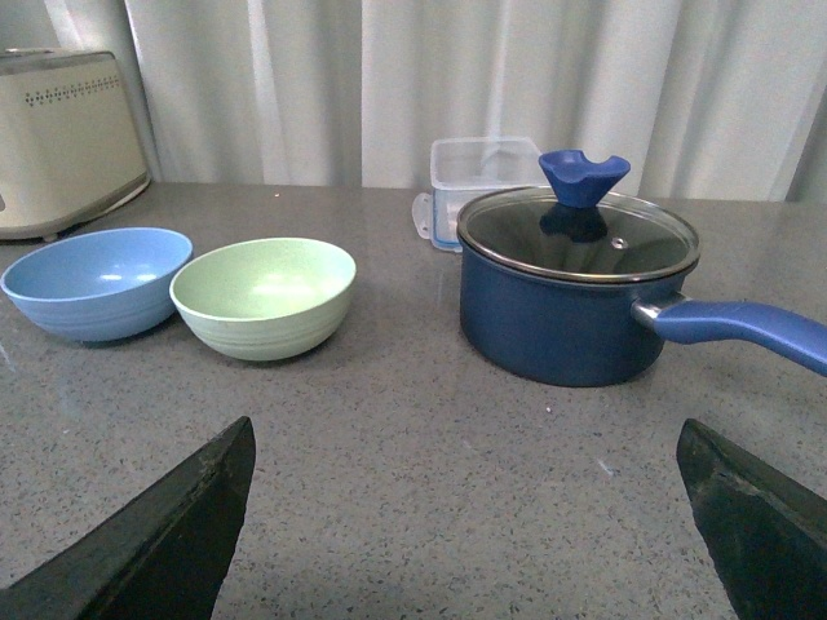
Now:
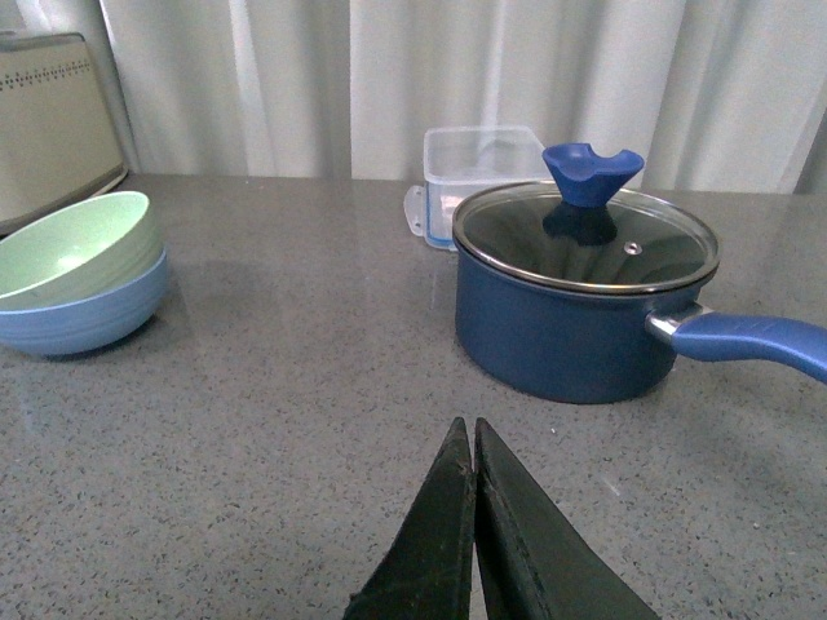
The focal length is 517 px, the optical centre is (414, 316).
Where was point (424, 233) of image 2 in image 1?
[431, 236]
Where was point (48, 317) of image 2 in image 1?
[91, 305]
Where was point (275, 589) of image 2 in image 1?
[299, 538]
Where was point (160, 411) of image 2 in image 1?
[190, 391]
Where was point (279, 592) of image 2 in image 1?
[302, 540]
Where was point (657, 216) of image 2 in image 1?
[644, 217]
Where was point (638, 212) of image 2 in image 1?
[628, 214]
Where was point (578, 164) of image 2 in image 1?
[571, 169]
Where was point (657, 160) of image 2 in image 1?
[653, 170]
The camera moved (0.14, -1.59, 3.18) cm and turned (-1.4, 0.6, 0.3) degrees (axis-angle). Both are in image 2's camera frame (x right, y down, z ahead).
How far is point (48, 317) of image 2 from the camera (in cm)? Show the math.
Same point in image 1: (91, 305)
Lens distortion: small
Without the rotation = (91, 305) rotated by (1.4, -0.6, -0.3) degrees = (83, 294)
Shift in x = 83 - 48 = 35 px
Pixels from centre = 83 - 414 = -331 px
Depth = (focal length * move right - pixels from centre * move ahead) / shift = (517 * 0.14 - (-331) * 3.18) / 35 = (72.38 - (-1052.58)) / 35 = 1124.96 / 35 = 32.1 cm
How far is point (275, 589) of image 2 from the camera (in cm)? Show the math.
Same point in image 1: (299, 538)
Lens distortion: small
Without the rotation = (299, 538) rotated by (1.4, -0.6, -0.3) degrees = (296, 524)
Shift in y = 524 - 589 = -65 px
Pixels from centre = 524 - 316 = 208 px
Depth = (focal length * move down - pixels from centre * move ahead) / shift = (517 * (-1.59) - 208 * 3.18) / (-65) = (-822.03 - 661.44) / (-65) = -1483.47 / (-65) = 22.8 cm
